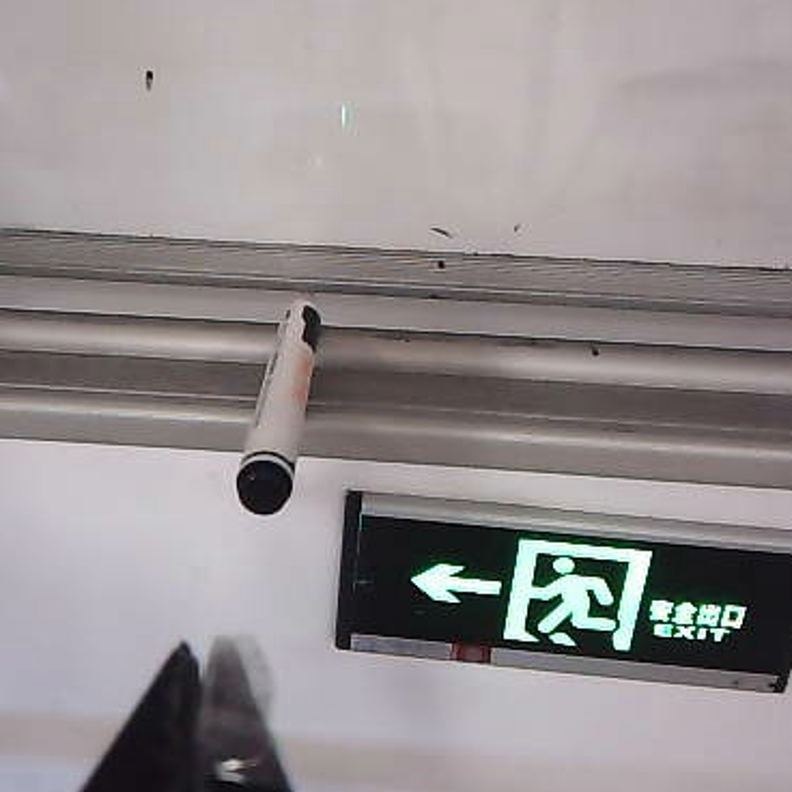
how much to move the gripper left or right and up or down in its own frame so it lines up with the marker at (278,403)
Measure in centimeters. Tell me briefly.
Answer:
Go 0.3 centimeters to the right and 9.9 centimeters down.
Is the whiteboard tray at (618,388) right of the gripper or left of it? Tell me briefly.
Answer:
That's right.
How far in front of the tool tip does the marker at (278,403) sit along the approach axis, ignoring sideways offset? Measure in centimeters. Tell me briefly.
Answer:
16.6 centimeters in the pointing direction.
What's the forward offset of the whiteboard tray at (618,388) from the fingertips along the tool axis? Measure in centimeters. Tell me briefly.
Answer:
Roughly 21.7 centimeters ahead of the tips.
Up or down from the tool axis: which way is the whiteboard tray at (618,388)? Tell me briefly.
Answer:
Move the gripper down.
